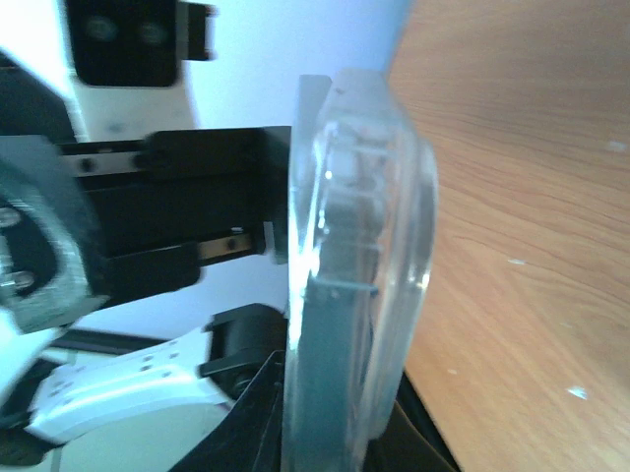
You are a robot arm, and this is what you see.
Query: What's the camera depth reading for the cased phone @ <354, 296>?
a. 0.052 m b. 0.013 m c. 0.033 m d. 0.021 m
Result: a
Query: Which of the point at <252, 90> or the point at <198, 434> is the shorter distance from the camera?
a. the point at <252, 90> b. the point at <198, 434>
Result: a
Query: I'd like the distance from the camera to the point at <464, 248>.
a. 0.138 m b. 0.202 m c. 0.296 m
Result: c
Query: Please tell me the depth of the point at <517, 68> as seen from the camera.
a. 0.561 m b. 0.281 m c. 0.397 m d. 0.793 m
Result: b
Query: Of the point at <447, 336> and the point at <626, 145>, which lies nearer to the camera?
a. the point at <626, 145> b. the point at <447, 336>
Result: a
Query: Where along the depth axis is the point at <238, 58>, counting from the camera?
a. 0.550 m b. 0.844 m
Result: a
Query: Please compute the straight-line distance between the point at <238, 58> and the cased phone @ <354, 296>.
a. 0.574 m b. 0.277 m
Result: a
